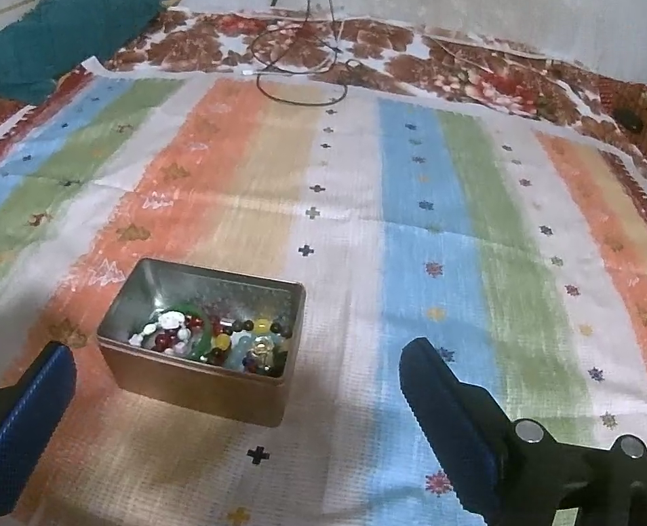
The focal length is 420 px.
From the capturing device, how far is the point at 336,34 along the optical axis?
3.075ft

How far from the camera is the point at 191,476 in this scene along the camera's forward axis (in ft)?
0.830

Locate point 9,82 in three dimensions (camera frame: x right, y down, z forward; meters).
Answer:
(-0.669, -0.393, 0.652)

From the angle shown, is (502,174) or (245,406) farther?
(502,174)

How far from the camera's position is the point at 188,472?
255 mm

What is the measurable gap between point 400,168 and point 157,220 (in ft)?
1.120

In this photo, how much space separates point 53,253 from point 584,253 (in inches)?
26.19

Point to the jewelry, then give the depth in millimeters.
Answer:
[213, 334], 335 millimeters

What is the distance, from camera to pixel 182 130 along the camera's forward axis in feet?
1.969

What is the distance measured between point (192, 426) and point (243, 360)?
7.2 cm

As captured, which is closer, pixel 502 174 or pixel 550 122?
pixel 502 174

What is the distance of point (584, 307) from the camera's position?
1.397 ft

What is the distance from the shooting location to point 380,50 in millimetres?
903

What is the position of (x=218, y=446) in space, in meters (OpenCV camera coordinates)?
(-0.071, 0.135, 0.276)

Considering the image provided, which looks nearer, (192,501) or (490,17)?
(192,501)

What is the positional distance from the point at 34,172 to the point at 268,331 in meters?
0.436

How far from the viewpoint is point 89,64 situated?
0.742 m

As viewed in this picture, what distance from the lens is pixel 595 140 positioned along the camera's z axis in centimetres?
78.7
